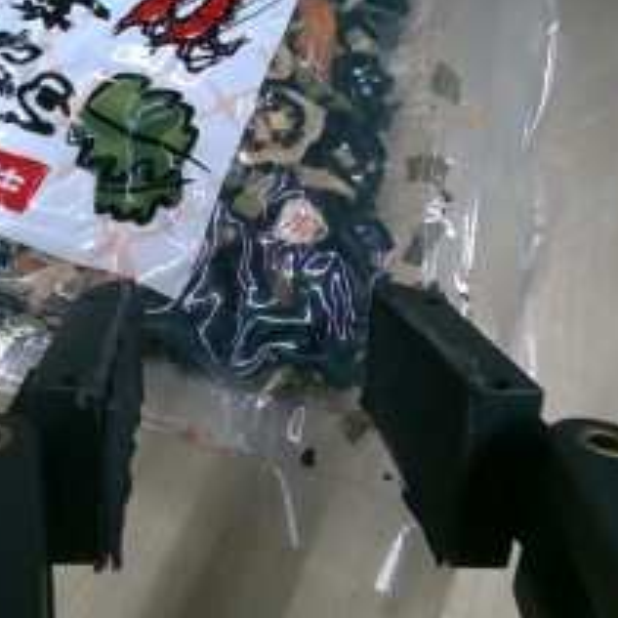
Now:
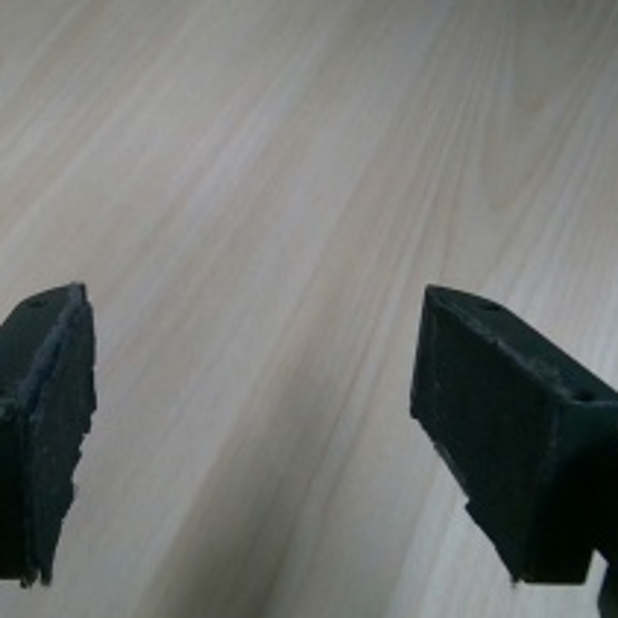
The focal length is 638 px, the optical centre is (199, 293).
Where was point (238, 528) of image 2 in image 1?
out of view
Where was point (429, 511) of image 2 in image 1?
out of view
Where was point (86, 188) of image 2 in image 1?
out of view
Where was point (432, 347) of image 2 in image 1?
on the gripper
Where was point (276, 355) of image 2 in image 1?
out of view
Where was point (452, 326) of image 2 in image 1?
on the gripper
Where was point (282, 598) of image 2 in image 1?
out of view
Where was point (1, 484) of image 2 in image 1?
on the gripper
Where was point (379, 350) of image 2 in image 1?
out of view
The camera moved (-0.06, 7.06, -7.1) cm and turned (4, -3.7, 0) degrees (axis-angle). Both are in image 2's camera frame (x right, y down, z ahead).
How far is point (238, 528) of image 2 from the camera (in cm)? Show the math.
Same point in image 1: out of view, so can't triangulate
Estimated depth ~ 14.2 cm
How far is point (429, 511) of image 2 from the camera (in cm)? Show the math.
Same point in image 1: out of view, so can't triangulate
Estimated depth ~ 14.3 cm
